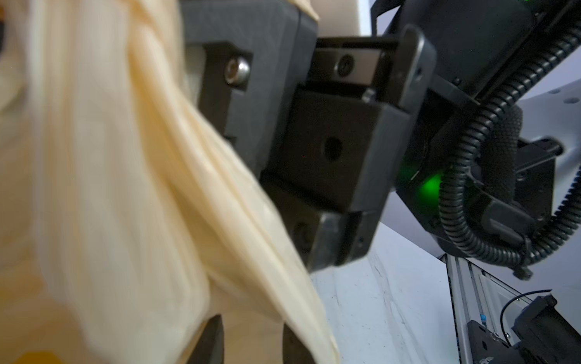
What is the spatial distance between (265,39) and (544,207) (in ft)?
0.561

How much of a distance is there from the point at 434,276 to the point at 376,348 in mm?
269

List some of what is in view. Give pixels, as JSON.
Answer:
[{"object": "bag", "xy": [73, 192]}]

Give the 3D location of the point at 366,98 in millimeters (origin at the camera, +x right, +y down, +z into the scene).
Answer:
(20, -21, 75)

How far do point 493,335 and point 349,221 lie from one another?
54.7cm

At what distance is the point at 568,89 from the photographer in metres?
0.177

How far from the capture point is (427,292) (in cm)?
51.1

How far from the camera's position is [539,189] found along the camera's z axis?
0.509 feet

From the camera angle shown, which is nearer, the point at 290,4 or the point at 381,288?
the point at 290,4

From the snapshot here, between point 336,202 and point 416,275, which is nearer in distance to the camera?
point 336,202

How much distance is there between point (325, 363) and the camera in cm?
7.3

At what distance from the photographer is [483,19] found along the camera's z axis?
11.1 centimetres

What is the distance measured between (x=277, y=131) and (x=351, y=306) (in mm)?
376

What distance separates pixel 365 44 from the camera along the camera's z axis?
80 mm

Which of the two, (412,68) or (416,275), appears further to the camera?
(416,275)

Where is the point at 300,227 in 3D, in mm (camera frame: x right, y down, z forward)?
(2, 12, 75)

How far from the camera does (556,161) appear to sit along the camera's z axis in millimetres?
152

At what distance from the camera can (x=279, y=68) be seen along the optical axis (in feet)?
0.244
